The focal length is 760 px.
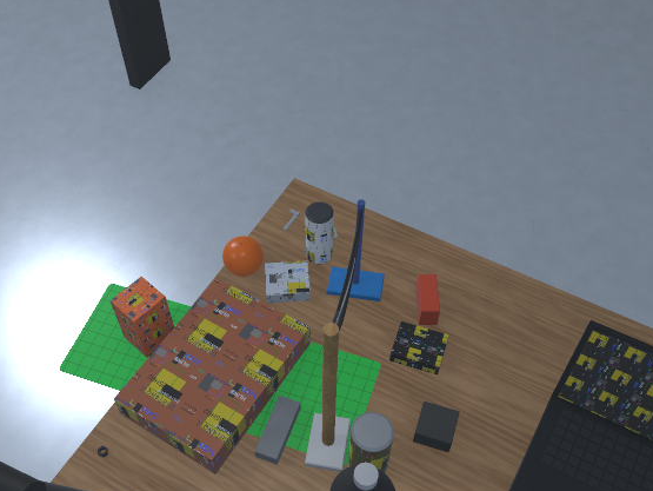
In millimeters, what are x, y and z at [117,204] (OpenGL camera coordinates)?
(-712, 141, -2558)

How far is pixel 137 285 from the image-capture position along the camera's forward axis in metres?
1.331

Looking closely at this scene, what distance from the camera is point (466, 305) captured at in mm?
1462

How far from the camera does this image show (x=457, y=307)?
1.459 m

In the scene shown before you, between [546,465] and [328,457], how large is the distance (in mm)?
354

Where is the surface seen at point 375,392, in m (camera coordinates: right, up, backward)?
(0.087, -0.260, -1.346)

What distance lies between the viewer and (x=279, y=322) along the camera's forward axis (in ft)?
4.480

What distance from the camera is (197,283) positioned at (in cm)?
235.7

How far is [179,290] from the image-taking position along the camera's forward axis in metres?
2.340

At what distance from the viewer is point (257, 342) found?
133.9cm

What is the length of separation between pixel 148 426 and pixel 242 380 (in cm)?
17.8

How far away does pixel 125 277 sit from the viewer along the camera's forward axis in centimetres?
236.9

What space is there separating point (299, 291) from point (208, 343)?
0.210 meters

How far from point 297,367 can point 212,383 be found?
167 mm

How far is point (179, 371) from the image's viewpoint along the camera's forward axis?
1.300m

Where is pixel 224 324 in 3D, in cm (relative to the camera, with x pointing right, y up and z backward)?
(-18.5, -14.2, -136.1)
